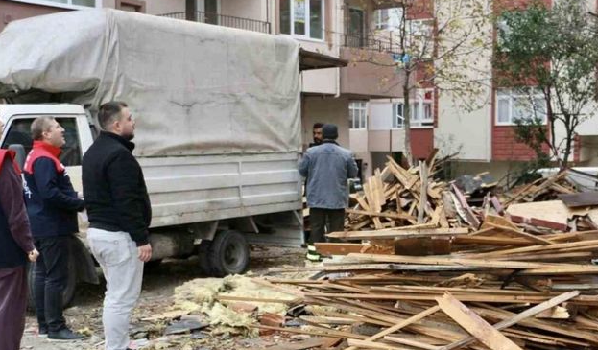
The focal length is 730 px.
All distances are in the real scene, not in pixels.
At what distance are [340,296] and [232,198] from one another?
16.0 ft

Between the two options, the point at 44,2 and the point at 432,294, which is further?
the point at 44,2

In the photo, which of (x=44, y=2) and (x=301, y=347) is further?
(x=44, y=2)

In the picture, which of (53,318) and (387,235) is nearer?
(387,235)

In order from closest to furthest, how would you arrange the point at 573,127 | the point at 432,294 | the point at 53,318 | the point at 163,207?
the point at 432,294 < the point at 53,318 < the point at 163,207 < the point at 573,127

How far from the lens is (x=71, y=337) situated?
6753 mm

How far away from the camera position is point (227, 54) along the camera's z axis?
9979 millimetres

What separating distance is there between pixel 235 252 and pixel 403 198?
129 inches

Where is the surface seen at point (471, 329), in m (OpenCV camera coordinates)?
(1.06, 0.95, 4.40)

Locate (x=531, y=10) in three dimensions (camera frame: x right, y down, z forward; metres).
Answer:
(6.21, -4.41, 19.19)

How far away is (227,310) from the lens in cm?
713

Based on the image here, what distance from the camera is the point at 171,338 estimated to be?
6554mm

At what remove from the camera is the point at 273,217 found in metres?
11.0

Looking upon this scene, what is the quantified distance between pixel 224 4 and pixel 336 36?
436cm

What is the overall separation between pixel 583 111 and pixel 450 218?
16935 mm

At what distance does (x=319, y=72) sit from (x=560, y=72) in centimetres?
693

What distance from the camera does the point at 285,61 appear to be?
10975 mm

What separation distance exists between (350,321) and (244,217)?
5.12 m

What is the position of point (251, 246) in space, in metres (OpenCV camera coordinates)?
(-0.84, 1.29, 13.07)

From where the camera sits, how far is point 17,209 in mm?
5052

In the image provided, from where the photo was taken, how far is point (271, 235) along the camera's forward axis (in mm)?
11122

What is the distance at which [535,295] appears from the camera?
4.77 meters

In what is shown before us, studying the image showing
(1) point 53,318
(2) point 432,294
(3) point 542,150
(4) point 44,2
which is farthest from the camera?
(3) point 542,150
